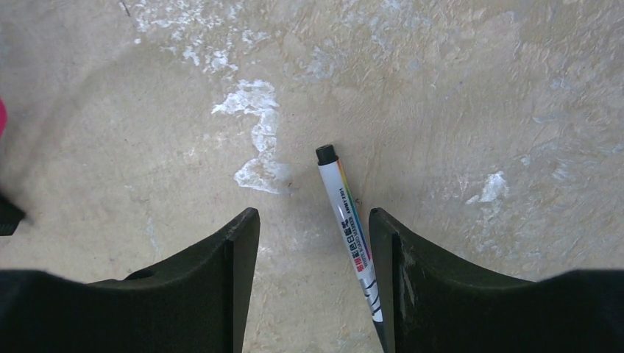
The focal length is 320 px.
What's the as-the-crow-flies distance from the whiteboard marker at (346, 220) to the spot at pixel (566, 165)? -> 106 mm
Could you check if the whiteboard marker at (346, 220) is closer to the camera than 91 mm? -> no
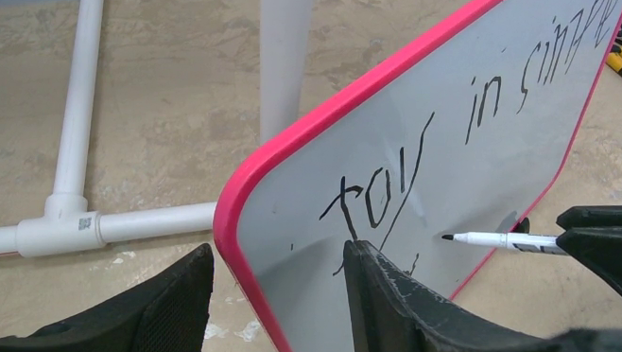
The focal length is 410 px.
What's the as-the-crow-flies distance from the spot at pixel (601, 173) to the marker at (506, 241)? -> 339 mm
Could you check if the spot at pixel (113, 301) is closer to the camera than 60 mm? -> no
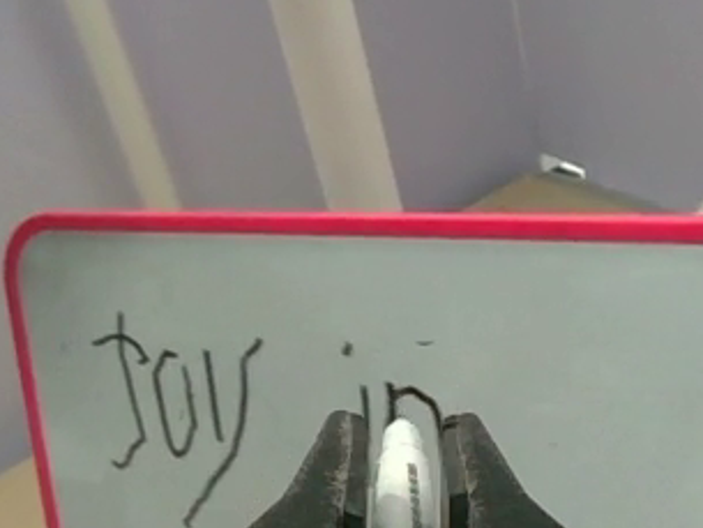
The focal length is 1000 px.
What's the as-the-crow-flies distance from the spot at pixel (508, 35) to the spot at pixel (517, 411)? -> 672 mm
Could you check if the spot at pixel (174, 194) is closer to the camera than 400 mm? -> no
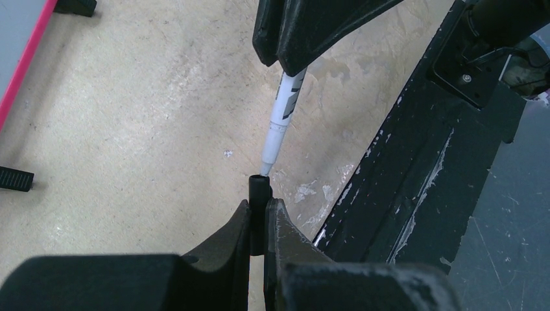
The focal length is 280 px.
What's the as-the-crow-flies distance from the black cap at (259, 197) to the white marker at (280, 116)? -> 41 mm
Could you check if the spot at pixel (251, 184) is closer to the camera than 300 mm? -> yes
